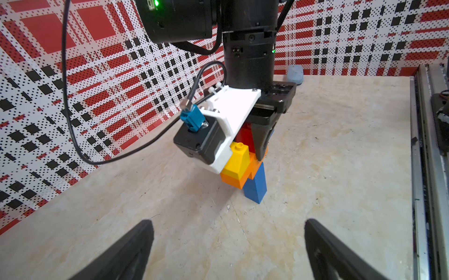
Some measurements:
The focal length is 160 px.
end effector tip to the yellow brick @ (x=236, y=166) distance: 9.5 cm.
measured fingertip distance to the tall blue lego brick @ (x=255, y=187): 18.0 cm.
